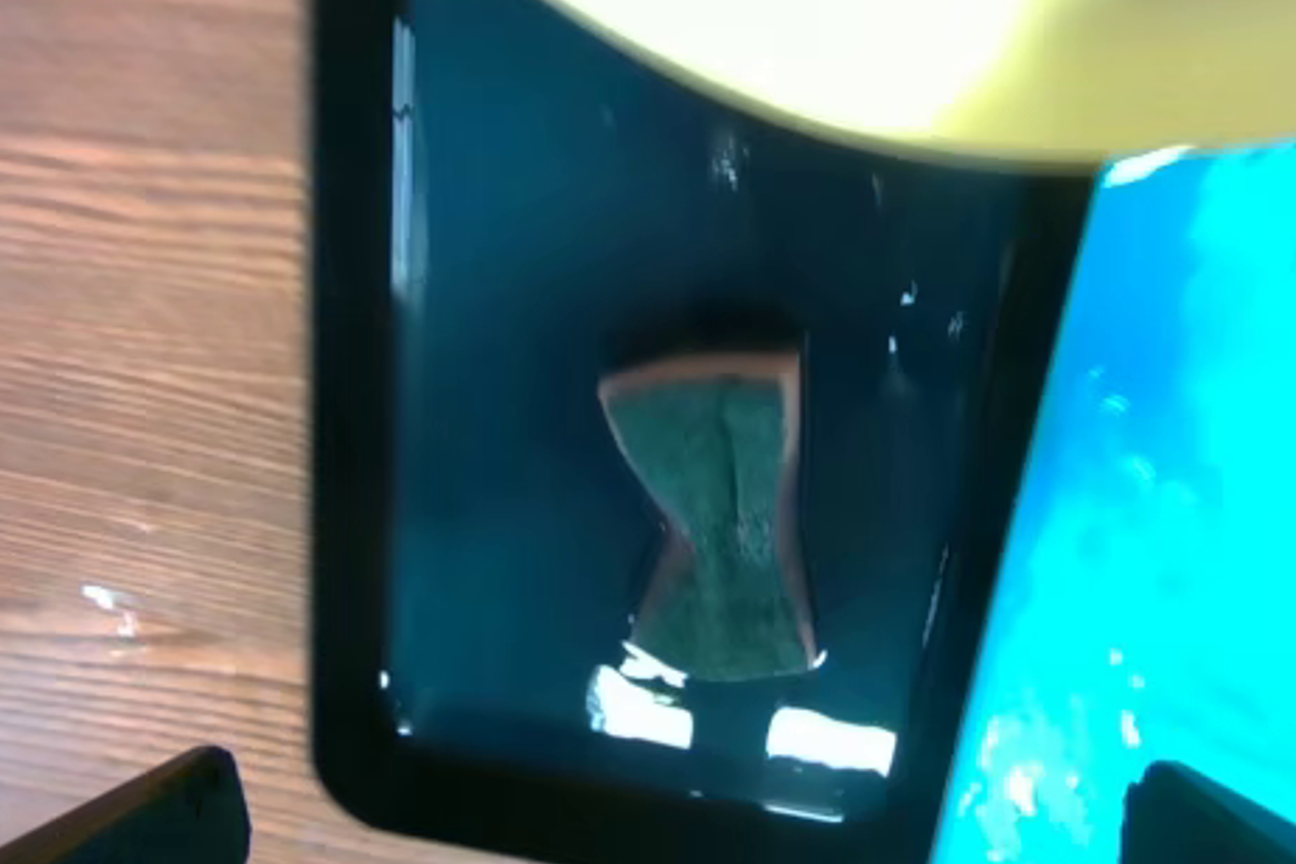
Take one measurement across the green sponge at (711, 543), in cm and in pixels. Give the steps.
Real size ≈ 9.3 cm
Endpoints: (698, 355), (721, 680)
Size in the image = √((721 - 698)² + (680 - 355)²) = 326 px
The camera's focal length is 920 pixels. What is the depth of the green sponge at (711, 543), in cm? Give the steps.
Depth = focal length · real size / size in the image = 920 · 9.3 / 326 = 26.2 cm
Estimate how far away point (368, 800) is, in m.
0.28
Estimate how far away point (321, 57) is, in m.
0.23
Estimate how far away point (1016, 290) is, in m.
0.24
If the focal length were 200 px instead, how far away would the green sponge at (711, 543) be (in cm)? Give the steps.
Depth = focal length · real size / size in the image = 200 · 9.3 / 326 = 5.7 cm
